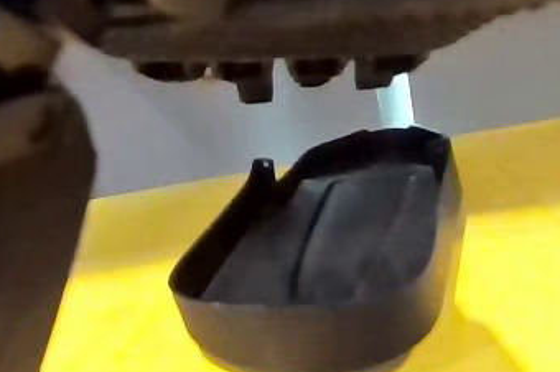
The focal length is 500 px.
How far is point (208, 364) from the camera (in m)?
0.229
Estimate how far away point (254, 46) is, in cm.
6.5
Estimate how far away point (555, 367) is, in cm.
19.0
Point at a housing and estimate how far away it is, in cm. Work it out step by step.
Pixel: (325, 270)
Endpoints: (169, 281), (460, 242)
Apparent span = sqrt((460 - 169)^2 + (281 - 242)^2) = 294 px
Actual span: about 16.2 cm
Distance from the camera = focal length * actual span / apparent span = 500 * 16.2 / 294 = 27.6 cm
